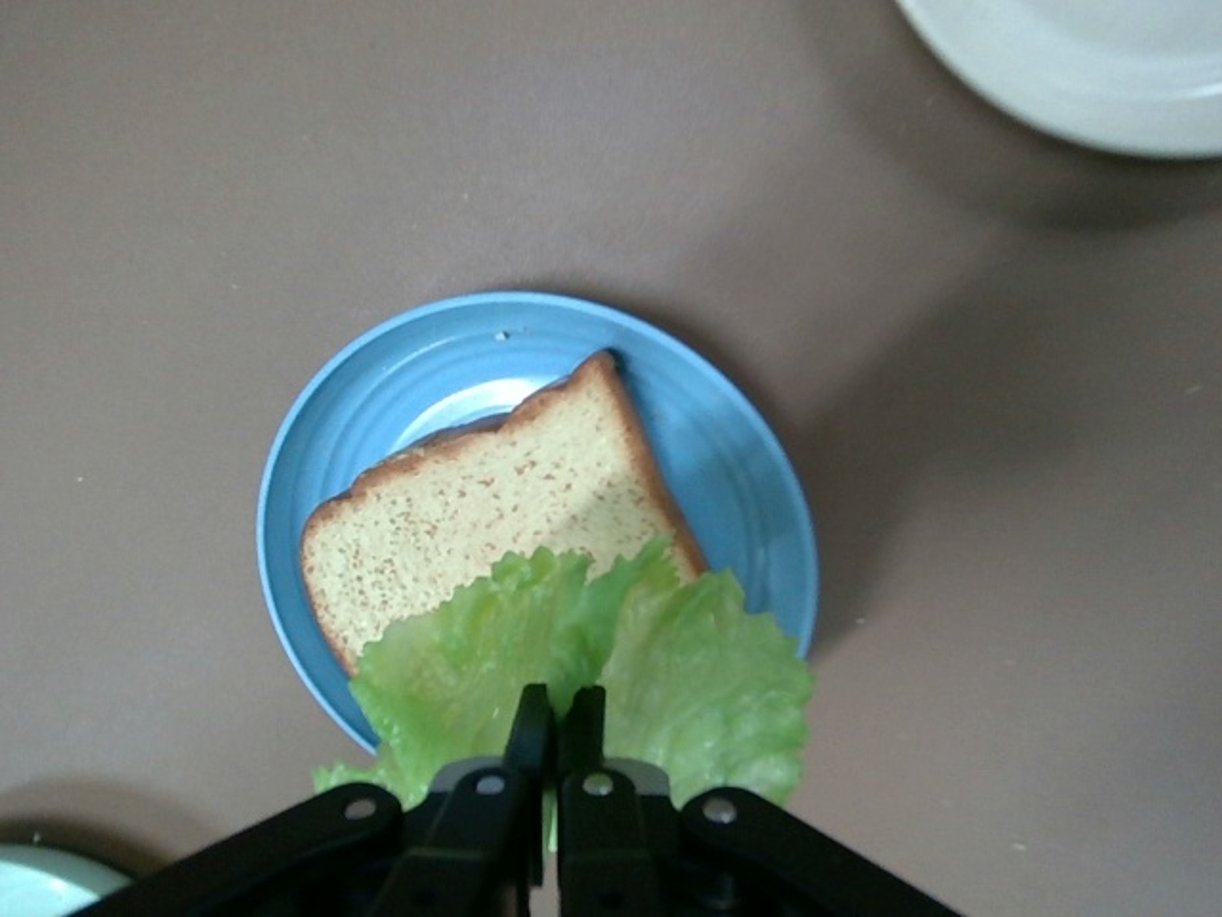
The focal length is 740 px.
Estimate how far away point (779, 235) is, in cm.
24.1
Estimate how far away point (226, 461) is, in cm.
29.5
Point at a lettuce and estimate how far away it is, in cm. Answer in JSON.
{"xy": [707, 682], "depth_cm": 16.7}
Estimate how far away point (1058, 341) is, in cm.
23.7
